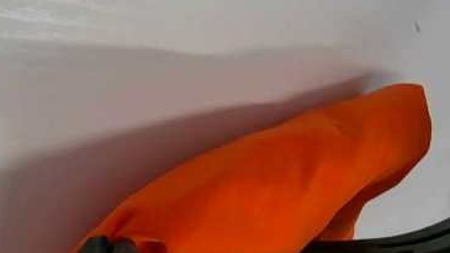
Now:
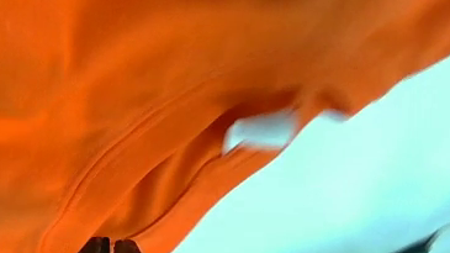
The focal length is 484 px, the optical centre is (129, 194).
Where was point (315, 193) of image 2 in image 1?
out of view
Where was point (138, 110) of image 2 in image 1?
out of view
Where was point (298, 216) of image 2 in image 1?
out of view
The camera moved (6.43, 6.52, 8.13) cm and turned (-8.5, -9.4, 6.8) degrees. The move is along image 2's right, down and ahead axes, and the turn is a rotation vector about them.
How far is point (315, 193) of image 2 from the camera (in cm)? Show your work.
Same point in image 1: out of view, so can't triangulate
Depth by eye ≈ 34.7 cm
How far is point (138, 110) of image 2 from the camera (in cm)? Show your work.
Same point in image 1: out of view, so can't triangulate
Depth by eye ≈ 21.9 cm
